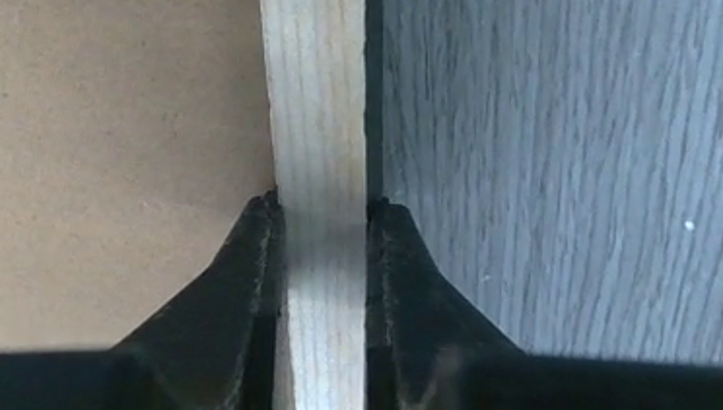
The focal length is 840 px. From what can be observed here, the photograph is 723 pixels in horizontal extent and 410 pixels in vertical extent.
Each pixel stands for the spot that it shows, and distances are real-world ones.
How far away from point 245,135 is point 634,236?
0.243 ft

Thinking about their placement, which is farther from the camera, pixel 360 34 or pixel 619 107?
pixel 619 107

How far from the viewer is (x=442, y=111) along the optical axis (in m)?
0.146

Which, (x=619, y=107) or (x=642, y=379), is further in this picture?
(x=619, y=107)

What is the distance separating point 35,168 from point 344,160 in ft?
0.192

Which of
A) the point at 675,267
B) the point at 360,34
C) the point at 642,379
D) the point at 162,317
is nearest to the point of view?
the point at 642,379

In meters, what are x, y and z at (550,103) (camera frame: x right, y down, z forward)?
(0.032, -0.017, 0.142)

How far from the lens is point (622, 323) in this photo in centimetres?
17.3

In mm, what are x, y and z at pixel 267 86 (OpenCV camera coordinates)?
(-15, -19, 133)

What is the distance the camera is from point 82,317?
17.7cm

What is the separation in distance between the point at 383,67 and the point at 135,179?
0.049 metres

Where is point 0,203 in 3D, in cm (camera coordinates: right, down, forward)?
(-6.8, 0.0, 15.8)

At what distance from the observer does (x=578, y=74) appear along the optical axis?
0.453ft

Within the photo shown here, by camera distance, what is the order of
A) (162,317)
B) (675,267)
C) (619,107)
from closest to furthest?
(162,317), (619,107), (675,267)

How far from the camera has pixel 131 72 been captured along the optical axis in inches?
5.30

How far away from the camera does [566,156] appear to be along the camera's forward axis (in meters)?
0.149

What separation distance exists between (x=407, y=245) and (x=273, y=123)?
1.21 inches

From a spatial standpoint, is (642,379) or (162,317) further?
(162,317)

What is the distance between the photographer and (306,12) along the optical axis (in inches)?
4.71

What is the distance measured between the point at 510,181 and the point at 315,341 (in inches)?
1.86

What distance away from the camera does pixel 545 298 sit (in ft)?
0.561

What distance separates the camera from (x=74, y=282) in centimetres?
17.0

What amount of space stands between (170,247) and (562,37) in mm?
81
